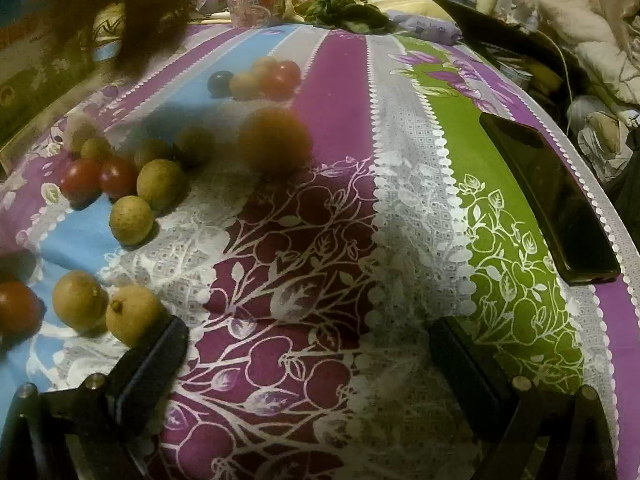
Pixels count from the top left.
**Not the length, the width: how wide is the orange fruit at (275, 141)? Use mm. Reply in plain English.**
The real-world width of the orange fruit at (275, 141) is close to 39 millimeters.

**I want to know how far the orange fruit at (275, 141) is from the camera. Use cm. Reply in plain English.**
The distance from the camera to the orange fruit at (275, 141) is 13.7 centimeters.

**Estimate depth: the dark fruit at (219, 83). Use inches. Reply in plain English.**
The range from the camera to the dark fruit at (219, 83) is 9.1 inches.

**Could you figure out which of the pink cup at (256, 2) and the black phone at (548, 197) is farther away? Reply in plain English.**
Depth comparison of the pink cup at (256, 2) and the black phone at (548, 197): the farther is the pink cup.

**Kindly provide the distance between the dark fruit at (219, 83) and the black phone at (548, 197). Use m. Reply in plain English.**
The dark fruit at (219, 83) and the black phone at (548, 197) sit about 0.283 meters from each other.

